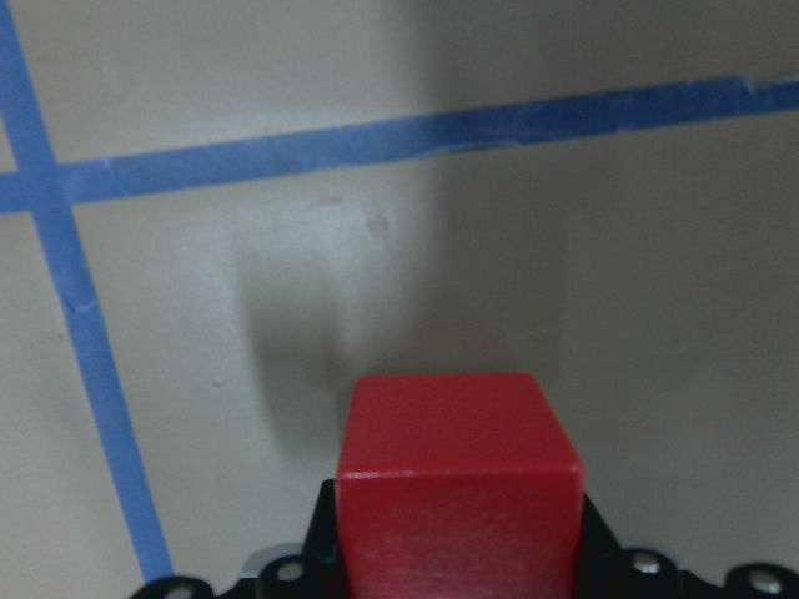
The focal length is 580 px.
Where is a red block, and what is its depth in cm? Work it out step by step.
Location: (458, 479)
Edges: (336, 486), (581, 486)
Apparent size = 581 - 336 = 245 px
True size ~ 5.0 cm
Depth = focal length * true size / apparent size = 580 * 5.0 / 245 = 11.8 cm
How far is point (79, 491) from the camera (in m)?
0.172
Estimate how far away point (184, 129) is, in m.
0.143
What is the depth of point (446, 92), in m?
0.142
